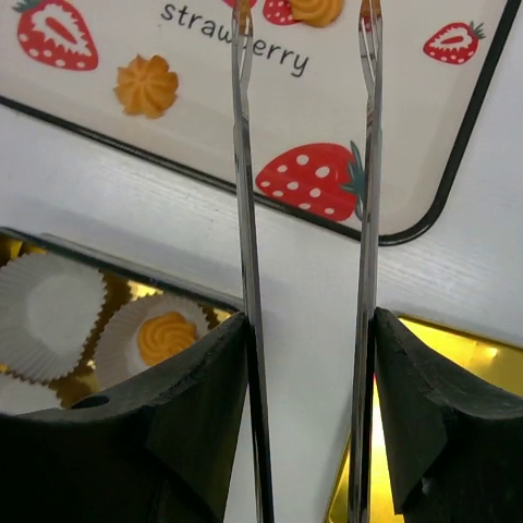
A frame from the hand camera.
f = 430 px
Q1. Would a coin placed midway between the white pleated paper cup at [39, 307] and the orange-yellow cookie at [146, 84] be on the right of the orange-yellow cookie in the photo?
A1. No.

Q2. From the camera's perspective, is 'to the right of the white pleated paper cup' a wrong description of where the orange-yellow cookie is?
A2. No.

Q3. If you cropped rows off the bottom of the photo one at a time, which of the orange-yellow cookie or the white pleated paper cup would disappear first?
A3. The white pleated paper cup.

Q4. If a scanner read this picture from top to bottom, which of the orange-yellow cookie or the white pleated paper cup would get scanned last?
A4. The white pleated paper cup.

